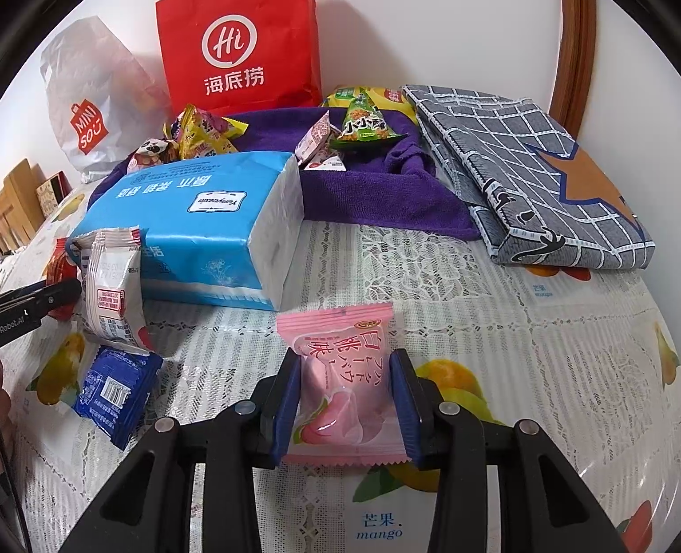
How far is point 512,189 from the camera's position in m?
0.16

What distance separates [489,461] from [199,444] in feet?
0.28

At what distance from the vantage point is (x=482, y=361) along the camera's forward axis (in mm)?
121

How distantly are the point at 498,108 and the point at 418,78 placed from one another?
153 mm

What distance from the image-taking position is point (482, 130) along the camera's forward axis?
11.32 inches

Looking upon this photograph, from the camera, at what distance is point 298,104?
0.32 metres

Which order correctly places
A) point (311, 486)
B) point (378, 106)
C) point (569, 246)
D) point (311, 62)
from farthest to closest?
point (378, 106), point (311, 62), point (569, 246), point (311, 486)

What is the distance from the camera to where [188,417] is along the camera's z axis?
4.02 inches

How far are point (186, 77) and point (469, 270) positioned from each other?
43.8 cm

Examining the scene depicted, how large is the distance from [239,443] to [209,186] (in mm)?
118

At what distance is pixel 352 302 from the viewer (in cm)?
14.9

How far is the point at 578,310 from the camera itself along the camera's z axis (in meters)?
0.14

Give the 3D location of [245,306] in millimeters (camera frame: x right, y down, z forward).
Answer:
(-51, 16, 140)

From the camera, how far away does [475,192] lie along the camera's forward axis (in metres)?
0.19

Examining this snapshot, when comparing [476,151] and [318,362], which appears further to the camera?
[476,151]

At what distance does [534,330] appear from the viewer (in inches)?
5.14

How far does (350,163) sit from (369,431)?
0.22 metres

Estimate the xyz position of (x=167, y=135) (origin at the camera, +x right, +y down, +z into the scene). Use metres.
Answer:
(-0.207, -0.171, 0.247)

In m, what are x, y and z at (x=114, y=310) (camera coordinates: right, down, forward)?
(-0.111, 0.015, 0.099)

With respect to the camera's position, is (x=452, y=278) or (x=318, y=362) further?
(x=452, y=278)

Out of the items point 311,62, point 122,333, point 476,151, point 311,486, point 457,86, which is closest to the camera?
point 311,486

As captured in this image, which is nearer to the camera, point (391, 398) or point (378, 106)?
point (391, 398)

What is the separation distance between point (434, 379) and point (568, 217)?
0.19m
